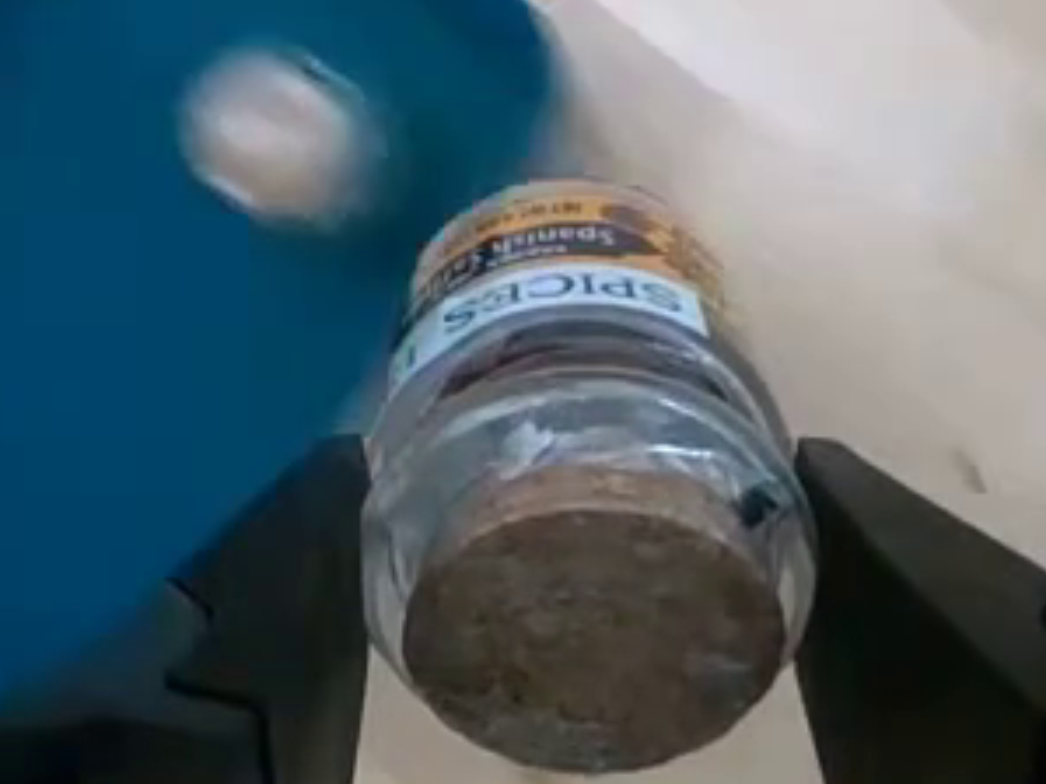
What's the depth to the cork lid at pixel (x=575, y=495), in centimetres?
Around 8.5 cm
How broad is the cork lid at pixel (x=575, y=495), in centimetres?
Around 2.9 cm
